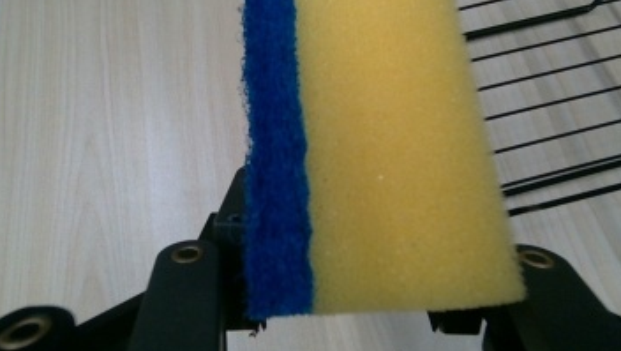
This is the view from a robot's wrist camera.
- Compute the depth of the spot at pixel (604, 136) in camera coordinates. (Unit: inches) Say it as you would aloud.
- nine inches
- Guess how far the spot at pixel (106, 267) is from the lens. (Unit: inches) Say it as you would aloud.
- eight inches
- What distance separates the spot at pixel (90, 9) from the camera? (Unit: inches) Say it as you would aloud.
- eleven inches
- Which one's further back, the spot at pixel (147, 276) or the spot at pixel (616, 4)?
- the spot at pixel (616, 4)
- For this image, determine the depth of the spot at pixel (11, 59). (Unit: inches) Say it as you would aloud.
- ten inches
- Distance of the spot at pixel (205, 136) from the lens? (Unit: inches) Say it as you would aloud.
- nine inches
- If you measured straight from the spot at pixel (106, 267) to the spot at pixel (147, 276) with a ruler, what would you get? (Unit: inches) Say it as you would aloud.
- one inch
